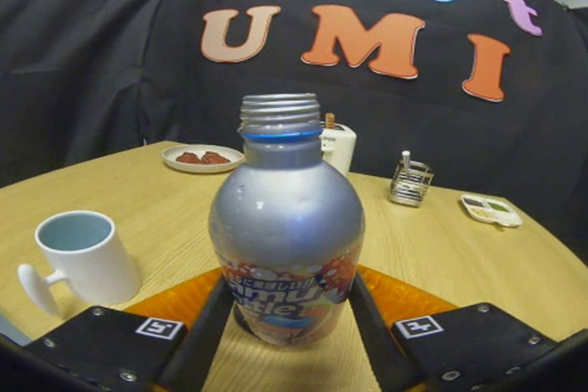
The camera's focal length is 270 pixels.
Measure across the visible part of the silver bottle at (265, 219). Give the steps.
Real size ≈ 6.3 cm
Edges: (209, 219), (365, 219)
Size in the image = 365 − 209 = 156 px
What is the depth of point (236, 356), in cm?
16.0
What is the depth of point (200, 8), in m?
0.802
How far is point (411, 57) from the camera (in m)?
0.654
